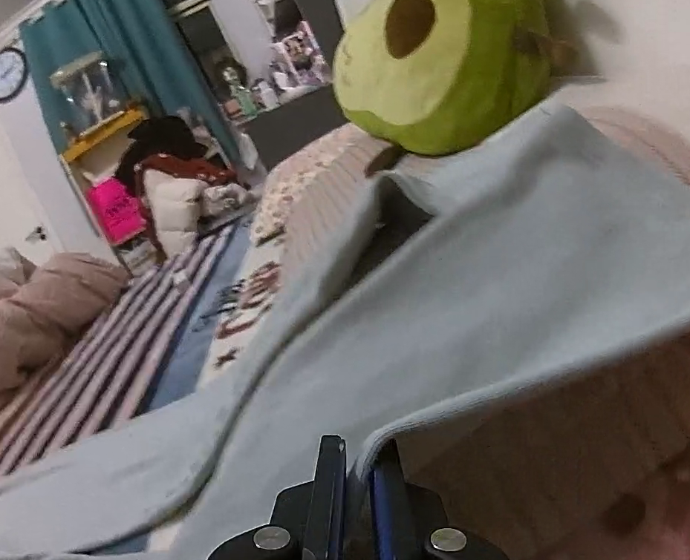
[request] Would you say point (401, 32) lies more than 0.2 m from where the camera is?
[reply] yes
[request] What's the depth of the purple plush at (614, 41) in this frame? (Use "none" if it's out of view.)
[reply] none
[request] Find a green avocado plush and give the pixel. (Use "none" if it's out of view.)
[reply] (442, 59)
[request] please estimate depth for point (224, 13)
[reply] Somewhere near 2.654 m.
